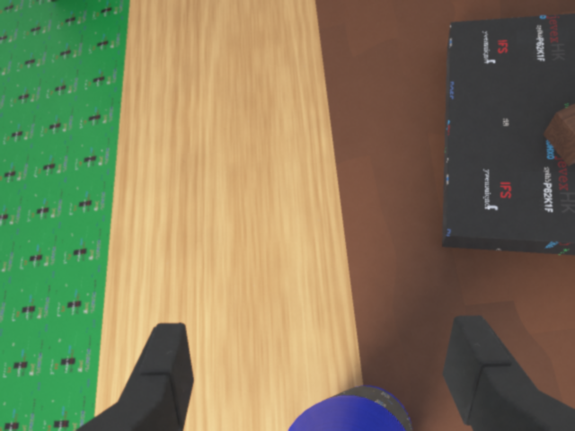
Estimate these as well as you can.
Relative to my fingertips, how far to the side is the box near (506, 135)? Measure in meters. For the box near (506, 135): 0.149m to the right.
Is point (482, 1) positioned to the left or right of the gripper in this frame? Looks like right.
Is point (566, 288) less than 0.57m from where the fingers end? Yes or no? yes
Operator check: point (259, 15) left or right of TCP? That's left.
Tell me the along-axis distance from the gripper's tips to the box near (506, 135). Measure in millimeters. Around 200mm forward.
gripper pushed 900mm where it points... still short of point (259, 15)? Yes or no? no
